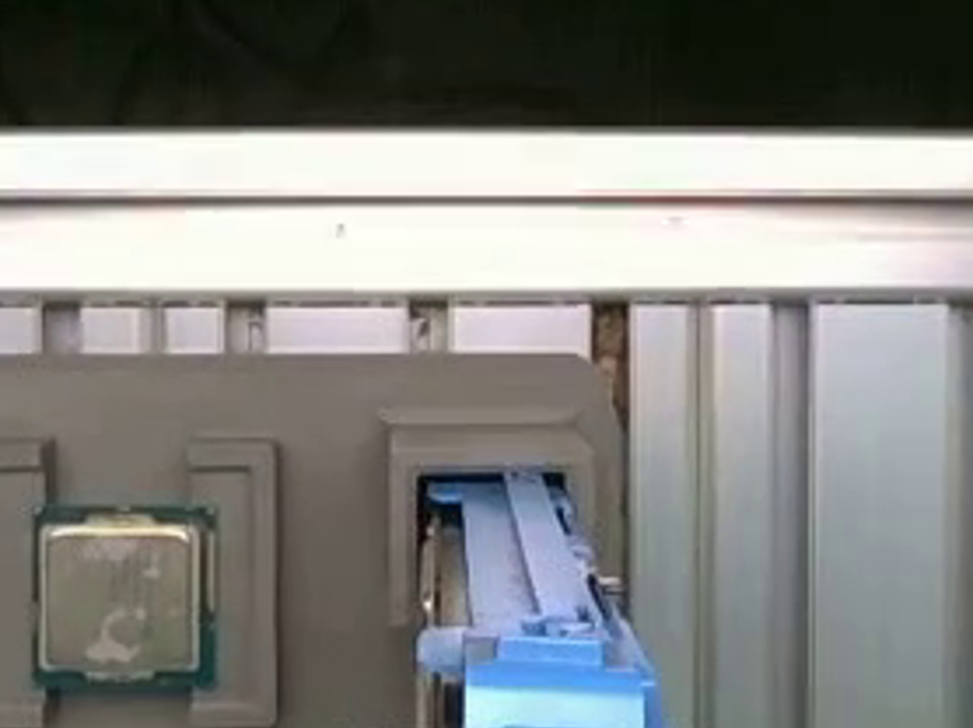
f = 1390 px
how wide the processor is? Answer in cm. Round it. 4
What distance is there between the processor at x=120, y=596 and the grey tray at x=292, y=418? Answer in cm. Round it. 5
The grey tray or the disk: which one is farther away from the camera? grey tray
